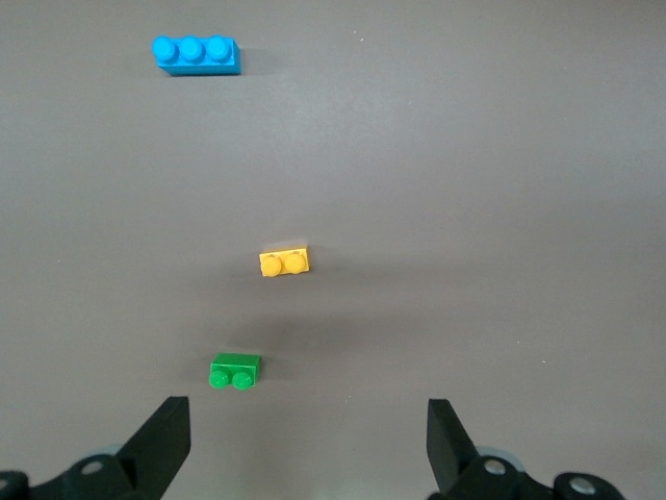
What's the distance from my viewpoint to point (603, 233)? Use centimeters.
58.0
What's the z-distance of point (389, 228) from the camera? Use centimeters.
57.0
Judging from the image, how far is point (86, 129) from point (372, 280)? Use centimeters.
43.7
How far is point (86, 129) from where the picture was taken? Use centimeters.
53.2
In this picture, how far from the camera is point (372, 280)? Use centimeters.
58.2
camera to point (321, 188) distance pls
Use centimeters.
55.7
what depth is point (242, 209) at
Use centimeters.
55.8
